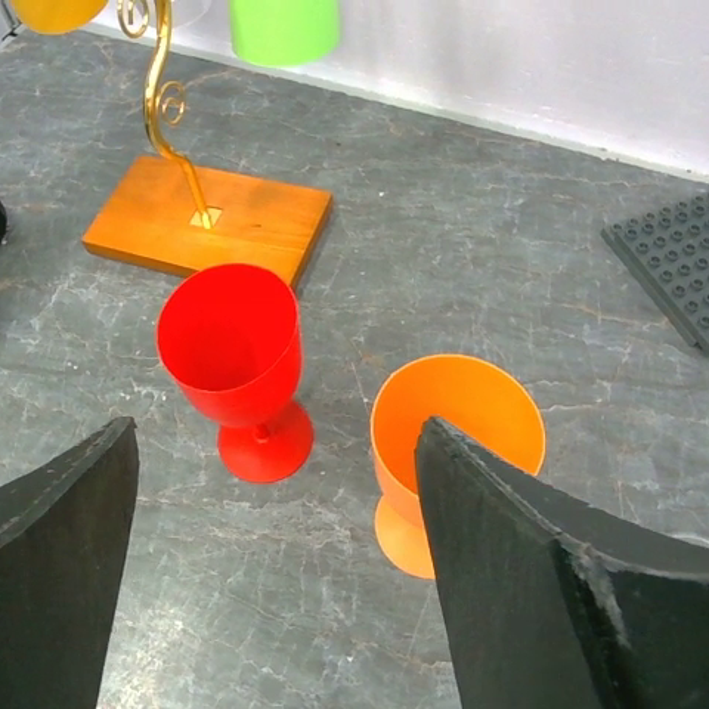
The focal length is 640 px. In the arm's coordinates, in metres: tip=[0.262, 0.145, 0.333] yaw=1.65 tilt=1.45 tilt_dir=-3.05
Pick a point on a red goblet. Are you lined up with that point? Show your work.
Red goblet: at (228, 328)
Going straight down, the gripper lands at: (339, 640)
Error right in the image ~ -0.057 m
Error up in the image ~ 0.166 m
Image right, in the arm's axes = (cos(yaw), sin(yaw)) = (cos(1.65), sin(1.65)) = (-0.079, 0.997)
Image up, in the arm's axes = (-sin(yaw), cos(yaw)) = (-0.997, -0.079)
Move = error right * image right + error up * image up = -0.057 * (-0.079, 0.997) + 0.166 * (-0.997, -0.079) = (-0.161, -0.070) m
New position = tip + move = (0.262, 0.145) + (-0.161, -0.070) = (0.101, 0.075) m
Length of the move = sqrt((-0.161)**2 + (-0.070)**2) = 0.176 m
Lined up (within 0.02 m)? 0.176 >= 0.02, so no
